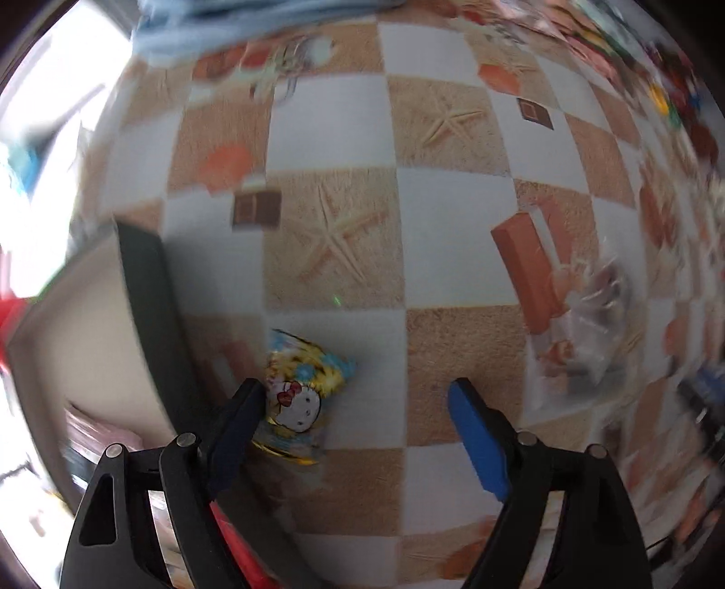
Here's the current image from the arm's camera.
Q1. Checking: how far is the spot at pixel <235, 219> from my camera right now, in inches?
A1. 4.8 inches

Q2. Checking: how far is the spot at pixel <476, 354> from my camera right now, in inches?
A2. 4.8 inches

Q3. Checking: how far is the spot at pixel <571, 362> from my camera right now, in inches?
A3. 4.8 inches

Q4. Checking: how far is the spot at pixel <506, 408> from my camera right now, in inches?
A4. 4.9 inches

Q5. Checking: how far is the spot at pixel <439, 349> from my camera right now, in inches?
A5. 4.8 inches

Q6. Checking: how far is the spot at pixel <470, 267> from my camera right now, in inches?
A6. 4.8 inches

